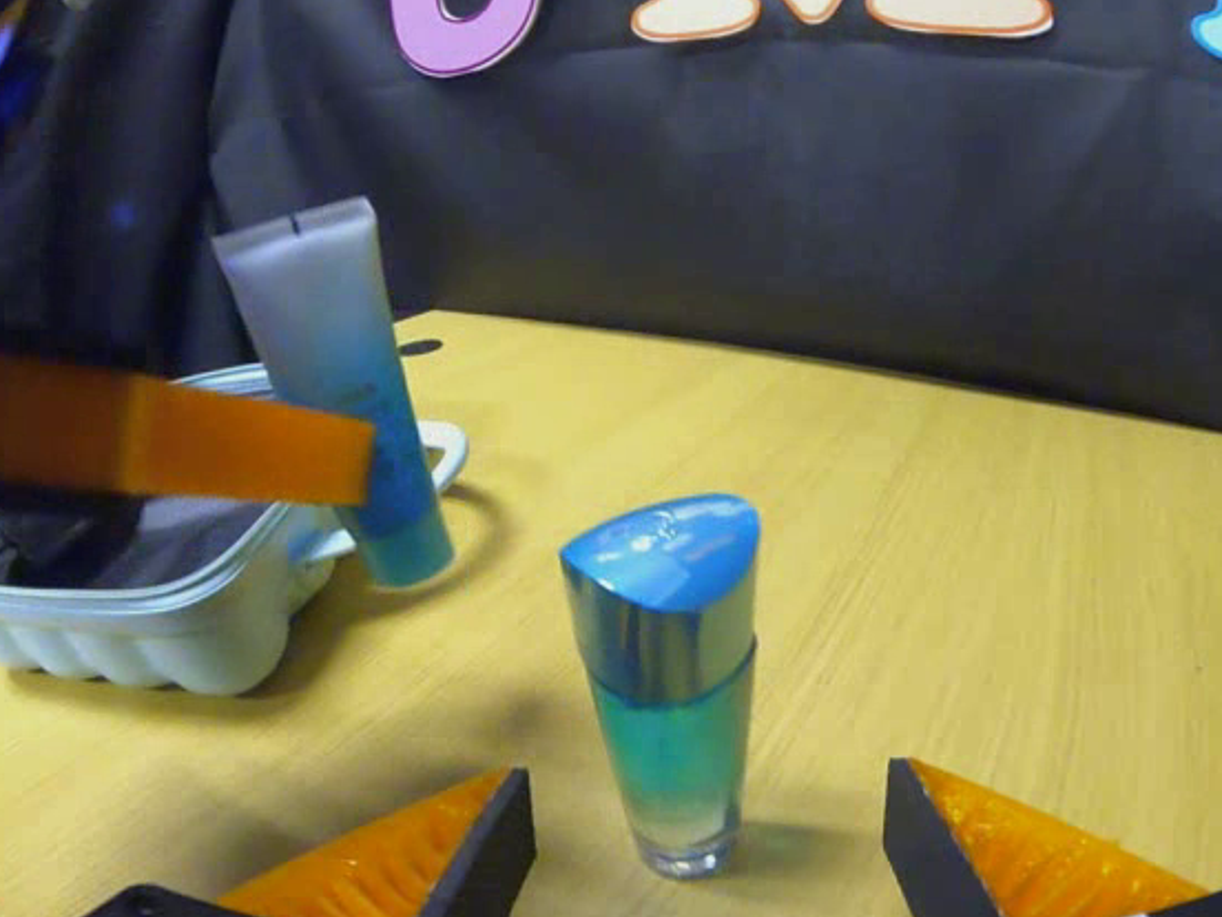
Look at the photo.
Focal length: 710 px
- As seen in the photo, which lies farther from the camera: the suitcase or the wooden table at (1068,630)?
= wooden table
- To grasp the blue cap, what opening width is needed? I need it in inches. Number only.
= 1.5
